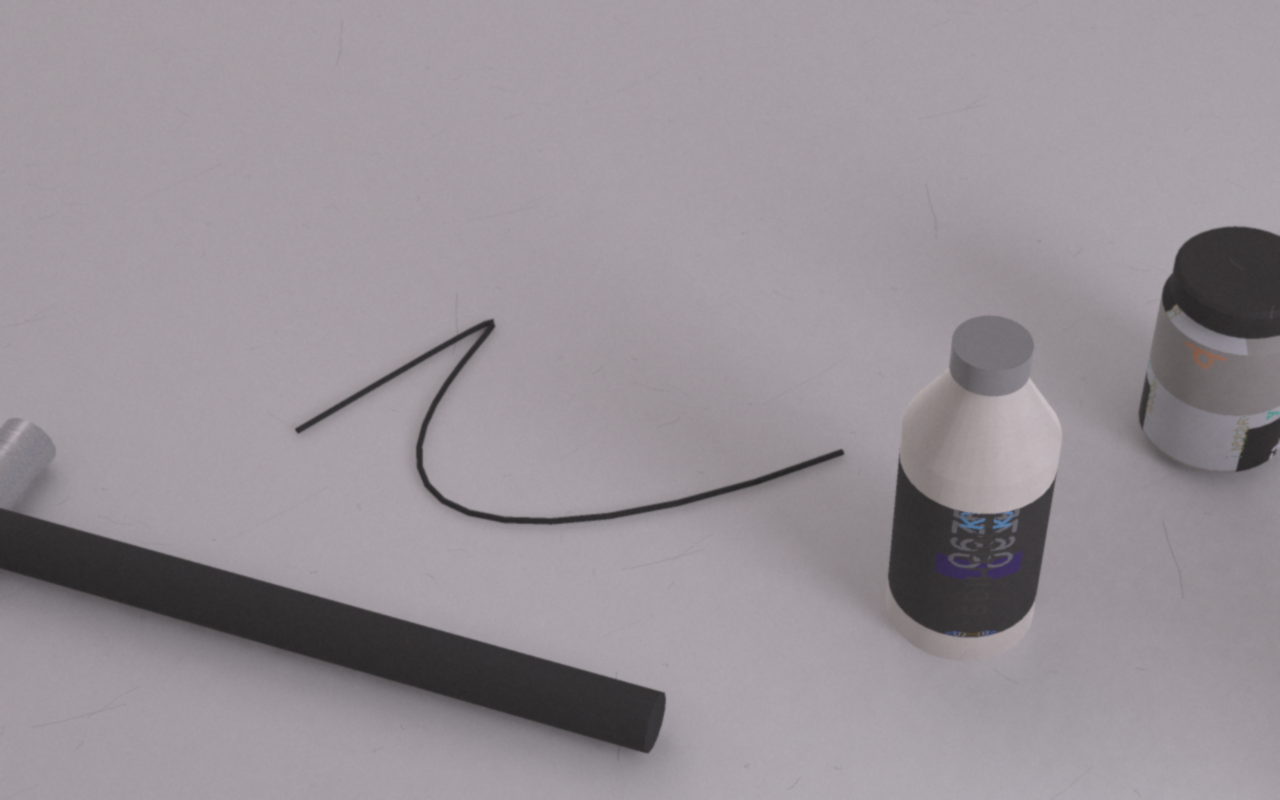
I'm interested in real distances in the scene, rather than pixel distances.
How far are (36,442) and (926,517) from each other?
1.291 ft

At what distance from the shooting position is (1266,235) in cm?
90.7

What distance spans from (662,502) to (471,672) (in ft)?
0.441

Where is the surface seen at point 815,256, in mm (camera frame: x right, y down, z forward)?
(86, -71, 1050)

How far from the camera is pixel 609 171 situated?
3.616 feet

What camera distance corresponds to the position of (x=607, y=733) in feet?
2.711

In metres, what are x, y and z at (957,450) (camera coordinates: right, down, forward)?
(0.118, 0.019, 0.795)

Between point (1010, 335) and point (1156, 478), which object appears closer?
point (1010, 335)

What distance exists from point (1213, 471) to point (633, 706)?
0.946 feet

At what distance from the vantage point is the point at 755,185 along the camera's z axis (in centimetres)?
109.1

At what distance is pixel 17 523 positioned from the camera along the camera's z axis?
898 mm

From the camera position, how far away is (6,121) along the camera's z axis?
114.4cm

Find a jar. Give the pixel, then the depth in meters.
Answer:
[1217, 354], 0.887 meters

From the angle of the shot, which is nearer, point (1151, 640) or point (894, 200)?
point (1151, 640)

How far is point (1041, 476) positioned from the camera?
803mm

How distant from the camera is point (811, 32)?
1.188 m

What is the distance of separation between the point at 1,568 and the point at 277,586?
0.126 m

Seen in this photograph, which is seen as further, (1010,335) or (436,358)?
(436,358)
